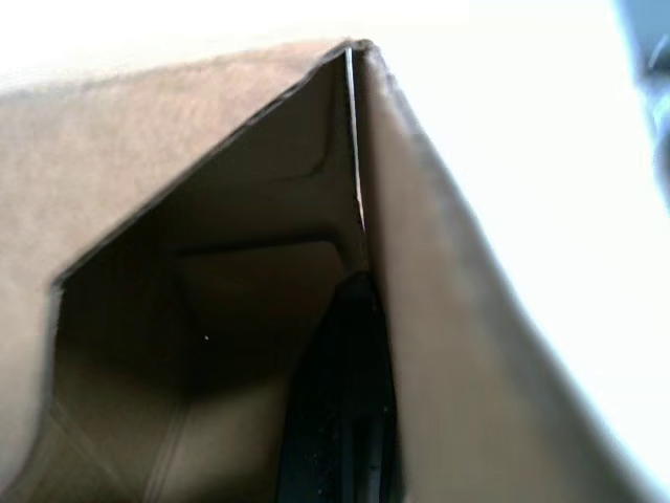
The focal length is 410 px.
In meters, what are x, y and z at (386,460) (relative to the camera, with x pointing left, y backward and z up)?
(-0.009, -0.069, -0.036)

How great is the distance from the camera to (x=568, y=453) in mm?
36

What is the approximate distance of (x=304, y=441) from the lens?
0.216 ft

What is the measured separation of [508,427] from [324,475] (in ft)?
0.096

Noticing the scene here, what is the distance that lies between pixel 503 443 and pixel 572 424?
0.034 m

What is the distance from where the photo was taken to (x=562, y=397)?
0.138 ft

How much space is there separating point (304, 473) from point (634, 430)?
53mm

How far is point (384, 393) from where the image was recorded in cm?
7.3

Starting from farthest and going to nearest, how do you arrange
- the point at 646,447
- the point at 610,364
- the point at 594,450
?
1. the point at 610,364
2. the point at 646,447
3. the point at 594,450

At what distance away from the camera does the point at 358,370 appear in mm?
72

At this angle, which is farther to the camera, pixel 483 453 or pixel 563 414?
pixel 483 453

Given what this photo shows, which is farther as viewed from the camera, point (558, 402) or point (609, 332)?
point (609, 332)

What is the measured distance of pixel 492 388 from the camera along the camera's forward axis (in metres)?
0.069

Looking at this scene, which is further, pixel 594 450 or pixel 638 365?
pixel 638 365

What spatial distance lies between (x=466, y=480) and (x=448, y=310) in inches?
1.20

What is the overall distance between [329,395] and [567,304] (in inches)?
3.02

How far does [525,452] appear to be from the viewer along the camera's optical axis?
5.1cm

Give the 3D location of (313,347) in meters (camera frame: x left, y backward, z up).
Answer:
(0.004, -0.075, -0.018)

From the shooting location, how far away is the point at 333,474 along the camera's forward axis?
65 millimetres

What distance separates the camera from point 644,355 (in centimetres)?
9.2

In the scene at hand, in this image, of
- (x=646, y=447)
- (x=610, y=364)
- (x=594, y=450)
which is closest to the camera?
(x=594, y=450)

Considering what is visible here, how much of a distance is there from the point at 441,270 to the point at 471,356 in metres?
0.021

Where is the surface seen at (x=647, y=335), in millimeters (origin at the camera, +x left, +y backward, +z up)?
(-78, -99, -21)
